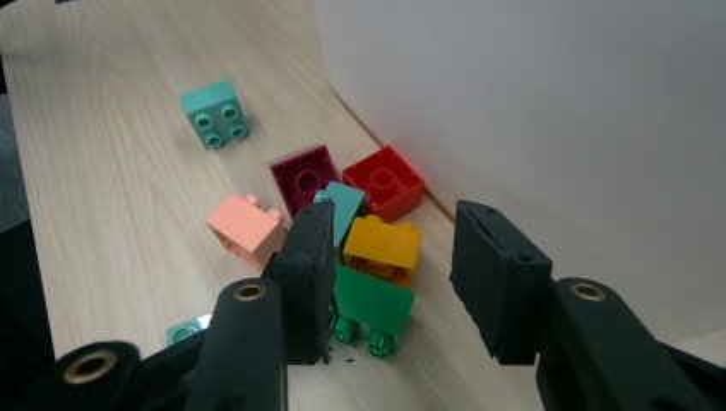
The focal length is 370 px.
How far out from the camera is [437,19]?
0.398ft

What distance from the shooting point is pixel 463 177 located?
161 mm

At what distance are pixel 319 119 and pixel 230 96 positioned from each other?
58mm

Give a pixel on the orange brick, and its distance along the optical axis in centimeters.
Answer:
(382, 247), 16.2 centimeters

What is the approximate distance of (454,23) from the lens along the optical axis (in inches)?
4.54

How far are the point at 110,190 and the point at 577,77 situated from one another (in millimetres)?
248

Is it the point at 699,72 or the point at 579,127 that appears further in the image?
the point at 579,127

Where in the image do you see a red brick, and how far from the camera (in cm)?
(384,182), 20.1 cm

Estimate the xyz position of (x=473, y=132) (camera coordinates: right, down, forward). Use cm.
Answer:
(4.1, -2.7, 13.8)

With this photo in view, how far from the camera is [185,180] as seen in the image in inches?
8.96

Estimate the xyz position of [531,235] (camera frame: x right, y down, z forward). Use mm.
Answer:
(62, 11, 136)

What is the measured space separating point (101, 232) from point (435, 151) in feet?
0.62

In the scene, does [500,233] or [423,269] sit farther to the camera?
[423,269]

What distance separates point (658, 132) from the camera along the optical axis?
0.08 meters

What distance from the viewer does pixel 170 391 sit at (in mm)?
61

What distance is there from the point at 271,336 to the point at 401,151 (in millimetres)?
155

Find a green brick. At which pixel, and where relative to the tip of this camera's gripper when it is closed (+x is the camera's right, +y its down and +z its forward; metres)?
(370, 302), offset (-0.005, 0.032, 0.037)

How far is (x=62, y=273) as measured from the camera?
0.645 ft

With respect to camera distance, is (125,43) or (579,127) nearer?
(579,127)

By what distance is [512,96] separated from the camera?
112mm
